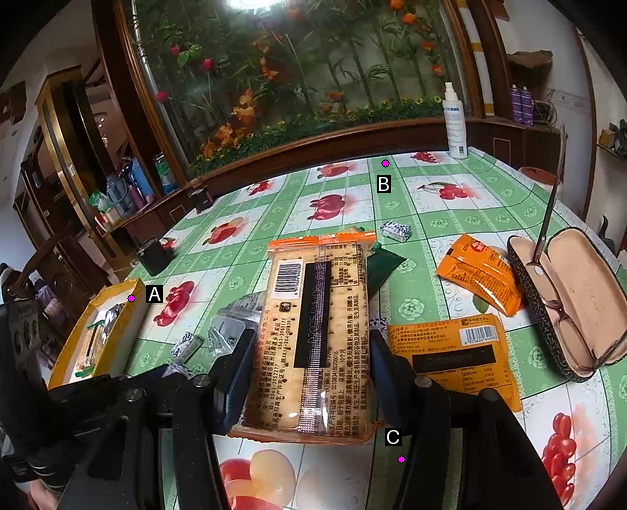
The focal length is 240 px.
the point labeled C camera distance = 10.6 centimeters
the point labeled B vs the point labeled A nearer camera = the point labeled A
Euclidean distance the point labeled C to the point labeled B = 51.2 centimeters
